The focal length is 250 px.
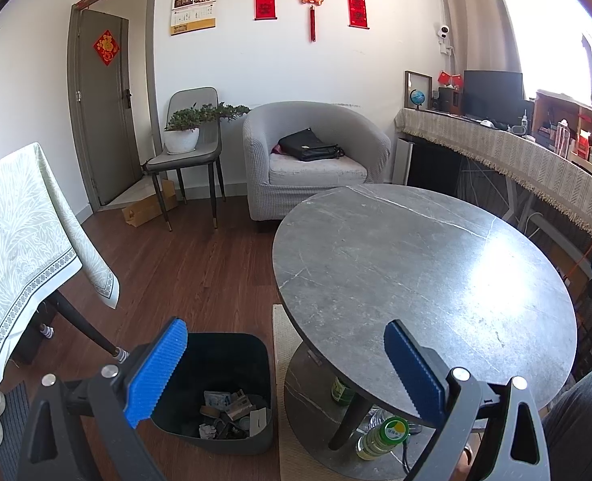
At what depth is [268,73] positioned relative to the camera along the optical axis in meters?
1.347

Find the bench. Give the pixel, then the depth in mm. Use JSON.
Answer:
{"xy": [406, 266], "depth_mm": 265}

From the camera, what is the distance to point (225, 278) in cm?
101.6

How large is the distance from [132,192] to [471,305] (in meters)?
2.597

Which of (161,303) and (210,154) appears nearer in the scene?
(161,303)

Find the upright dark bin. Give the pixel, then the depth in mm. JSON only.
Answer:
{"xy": [259, 386], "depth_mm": 562}

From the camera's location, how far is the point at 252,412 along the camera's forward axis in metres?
0.513

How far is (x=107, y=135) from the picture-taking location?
1.713 m

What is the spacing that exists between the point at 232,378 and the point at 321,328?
0.493 m

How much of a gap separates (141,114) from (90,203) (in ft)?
3.746

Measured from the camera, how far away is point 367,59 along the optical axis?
4.347 feet

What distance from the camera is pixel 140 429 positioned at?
43.7cm

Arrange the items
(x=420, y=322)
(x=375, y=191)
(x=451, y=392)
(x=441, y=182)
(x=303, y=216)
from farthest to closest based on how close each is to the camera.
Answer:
(x=441, y=182) > (x=375, y=191) > (x=303, y=216) > (x=420, y=322) > (x=451, y=392)

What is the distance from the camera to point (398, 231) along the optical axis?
13.07 inches

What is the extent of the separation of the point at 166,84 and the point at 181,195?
858mm

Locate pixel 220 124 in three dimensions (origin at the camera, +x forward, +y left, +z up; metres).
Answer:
(1.452, 0.485, 0.768)

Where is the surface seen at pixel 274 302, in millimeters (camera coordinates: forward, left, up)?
(905, 81, -231)

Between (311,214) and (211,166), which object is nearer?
(311,214)

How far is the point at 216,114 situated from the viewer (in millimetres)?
1273
